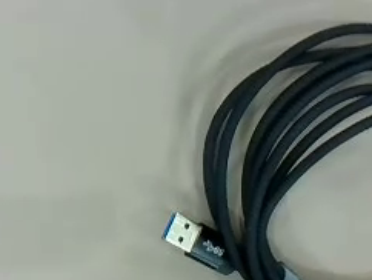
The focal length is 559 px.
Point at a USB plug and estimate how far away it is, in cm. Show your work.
Pixel: (189, 236)
Edges: (167, 225), (223, 256)
Size in the image = sqrt((223 - 167)^2 + (256 - 225)^2) = 64 px
Real size: about 2.6 cm
Depth = focal length * real size / size in the image = 559 * 2.6 / 64 = 22.7 cm
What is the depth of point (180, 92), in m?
0.214
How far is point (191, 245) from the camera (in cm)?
21.7
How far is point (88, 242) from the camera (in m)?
0.233
